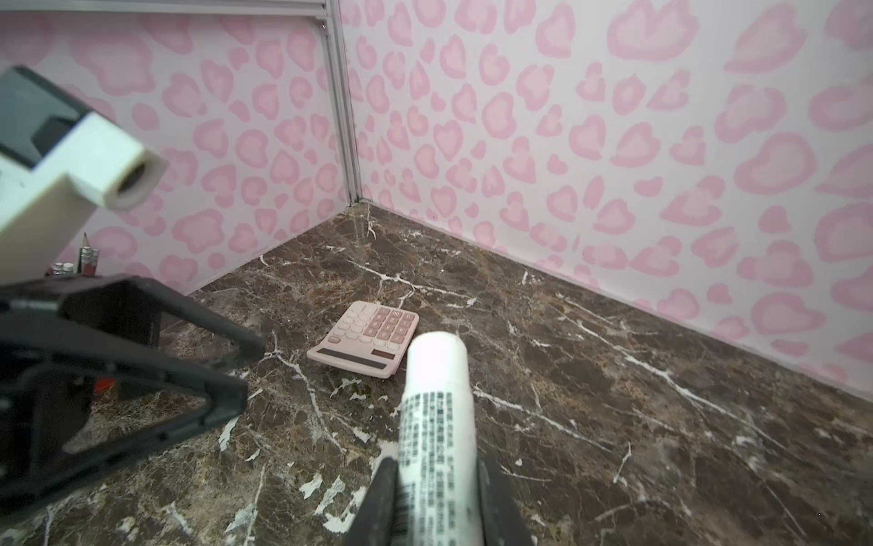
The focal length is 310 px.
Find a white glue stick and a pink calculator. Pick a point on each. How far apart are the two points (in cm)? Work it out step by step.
White glue stick: pixel (438, 518), depth ≈ 7.6 cm
Pink calculator: pixel (365, 344), depth ≈ 43.9 cm
Difference in the image plane ≈ 10.6 cm
Depth difference = 43.9 - 7.6 = 36.3 cm
Total distance = √(difference in the image plane² + depth difference²) = √(10.6² + 36.3²) = 37.8 cm
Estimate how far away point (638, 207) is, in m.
0.503
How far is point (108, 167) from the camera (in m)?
0.130
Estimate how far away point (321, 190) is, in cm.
80.2
